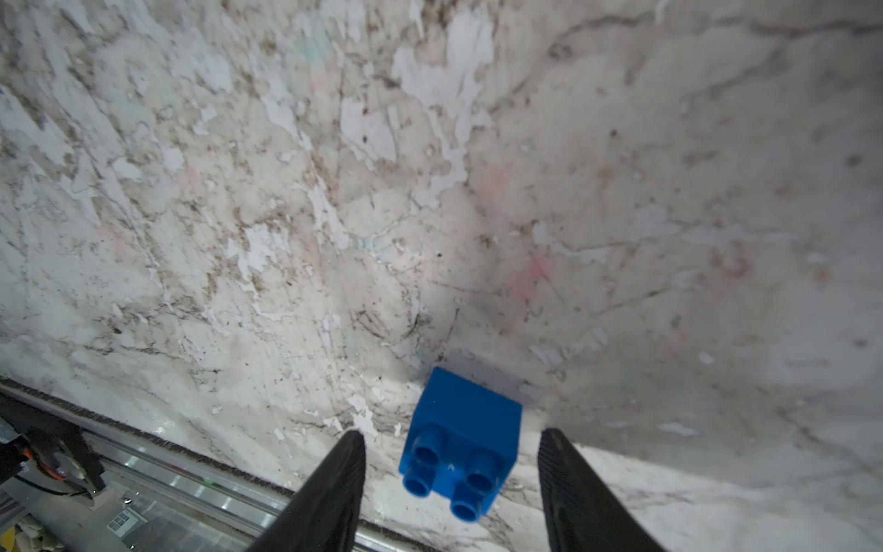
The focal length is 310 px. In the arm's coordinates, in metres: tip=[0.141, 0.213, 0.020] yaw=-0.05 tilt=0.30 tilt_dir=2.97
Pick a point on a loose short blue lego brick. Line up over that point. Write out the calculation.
Loose short blue lego brick: at (461, 442)
Spot straight below the gripper: (445, 450)
Gap right in the image ≈ 0.005 m
Gap up in the image ≈ 0.007 m
Image right, in the arm's axes = (cos(yaw), sin(yaw)) = (cos(-0.05), sin(-0.05)) = (0.999, -0.050)
Image up, in the arm's axes = (-sin(yaw), cos(yaw)) = (0.050, 0.999)
Move = gap right × image right + gap up × image up = 0.005 × (0.999, -0.050) + 0.007 × (0.050, 0.999) = (0.005, 0.007) m
Goal = tip + move = (0.141, 0.213) + (0.005, 0.007) = (0.146, 0.220) m
Length of the move = √(0.005² + 0.007²) = 0.009 m
Lined up before the move (within 0.02 m)? 0.009 < 0.02, so yes
